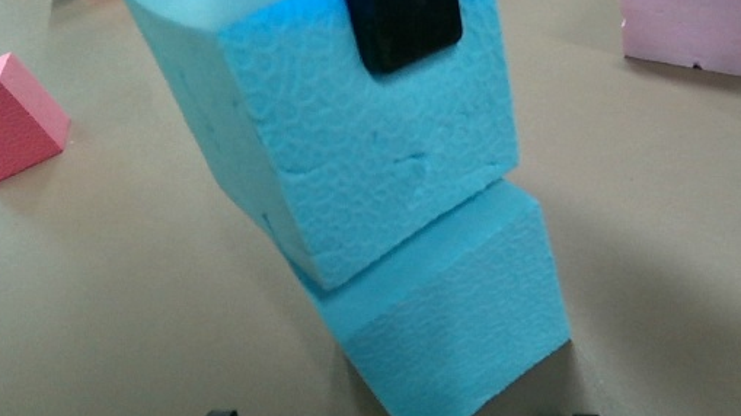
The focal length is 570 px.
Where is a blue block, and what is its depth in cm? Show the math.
Location: (446, 322)
Edges: (358, 370), (554, 267)
Span in the image = sqrt((554 - 358)^2 + (370 - 267)^2) = 221 px
True span: about 6.1 cm
Depth = focal length * true span / span in the image = 570 * 6.1 / 221 = 15.7 cm
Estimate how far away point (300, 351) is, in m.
0.212
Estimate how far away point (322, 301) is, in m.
0.139
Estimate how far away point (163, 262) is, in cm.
27.7
